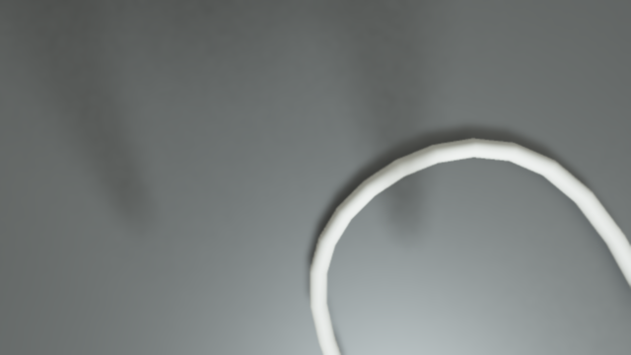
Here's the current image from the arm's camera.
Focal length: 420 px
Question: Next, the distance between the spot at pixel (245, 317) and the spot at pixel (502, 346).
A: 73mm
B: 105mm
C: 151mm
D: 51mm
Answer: B: 105mm

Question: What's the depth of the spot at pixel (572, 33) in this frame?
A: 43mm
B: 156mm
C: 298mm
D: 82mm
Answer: B: 156mm

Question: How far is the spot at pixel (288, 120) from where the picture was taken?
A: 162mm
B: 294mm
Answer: A: 162mm

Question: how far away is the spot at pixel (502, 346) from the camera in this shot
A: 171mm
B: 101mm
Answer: A: 171mm

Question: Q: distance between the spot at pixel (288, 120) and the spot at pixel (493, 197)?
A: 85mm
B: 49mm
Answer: A: 85mm

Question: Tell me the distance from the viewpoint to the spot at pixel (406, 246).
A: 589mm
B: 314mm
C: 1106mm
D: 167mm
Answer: D: 167mm

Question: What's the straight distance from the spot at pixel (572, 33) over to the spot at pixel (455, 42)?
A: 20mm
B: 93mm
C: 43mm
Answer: C: 43mm

